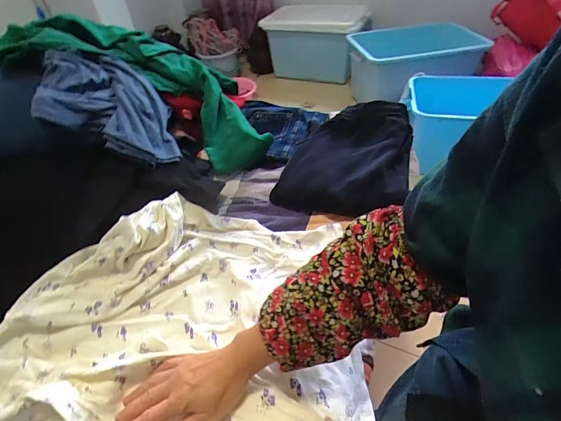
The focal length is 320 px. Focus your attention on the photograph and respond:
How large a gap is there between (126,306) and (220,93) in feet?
1.69

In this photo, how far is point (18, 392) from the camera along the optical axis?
1.298ft

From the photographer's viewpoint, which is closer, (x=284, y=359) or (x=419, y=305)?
(x=419, y=305)

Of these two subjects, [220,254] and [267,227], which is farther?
[267,227]

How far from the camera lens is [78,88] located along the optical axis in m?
0.52

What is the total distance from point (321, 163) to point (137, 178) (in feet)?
1.19

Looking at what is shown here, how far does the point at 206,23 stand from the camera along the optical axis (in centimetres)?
191.8

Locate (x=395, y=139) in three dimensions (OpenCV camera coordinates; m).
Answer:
(0.228, -0.141, 0.638)

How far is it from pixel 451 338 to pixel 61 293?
0.55 meters

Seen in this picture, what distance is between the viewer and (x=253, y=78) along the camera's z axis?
199.5 cm

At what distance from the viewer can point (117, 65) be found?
579 millimetres

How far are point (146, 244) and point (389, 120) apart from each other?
530mm

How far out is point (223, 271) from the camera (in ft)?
1.64

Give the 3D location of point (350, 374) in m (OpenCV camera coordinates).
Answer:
(0.090, 0.213, 0.415)

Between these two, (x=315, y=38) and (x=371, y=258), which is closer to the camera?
(x=371, y=258)

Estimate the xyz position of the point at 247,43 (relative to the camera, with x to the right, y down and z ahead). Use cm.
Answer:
(-21.4, -107.0, 204.2)

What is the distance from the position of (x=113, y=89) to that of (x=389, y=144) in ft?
1.73

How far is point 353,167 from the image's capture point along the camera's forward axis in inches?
25.35

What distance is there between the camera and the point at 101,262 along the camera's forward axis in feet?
1.62

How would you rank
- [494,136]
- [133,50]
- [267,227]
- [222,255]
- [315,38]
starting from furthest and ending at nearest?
[315,38], [133,50], [267,227], [222,255], [494,136]

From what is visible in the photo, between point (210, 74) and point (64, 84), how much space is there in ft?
1.07

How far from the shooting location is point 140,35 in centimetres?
72.1

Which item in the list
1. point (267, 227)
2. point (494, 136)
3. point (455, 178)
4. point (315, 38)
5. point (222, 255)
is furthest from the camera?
point (315, 38)
